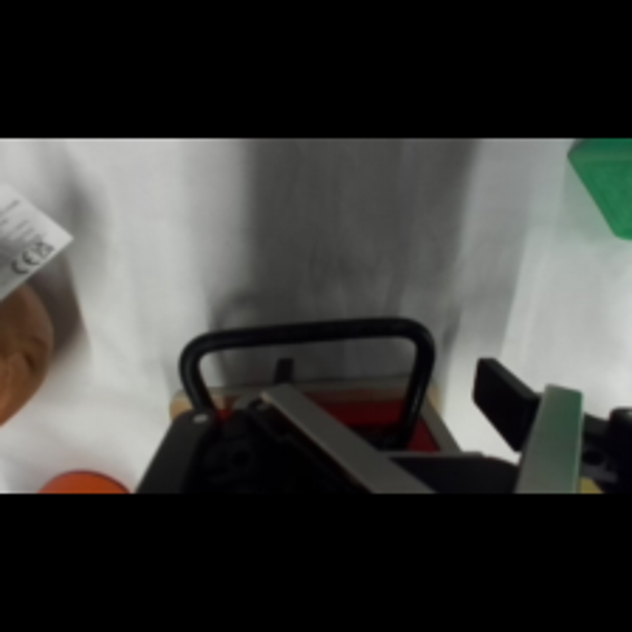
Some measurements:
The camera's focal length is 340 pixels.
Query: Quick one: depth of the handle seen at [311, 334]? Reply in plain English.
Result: The distance between the lens and the handle seen at [311, 334] is 134 mm.
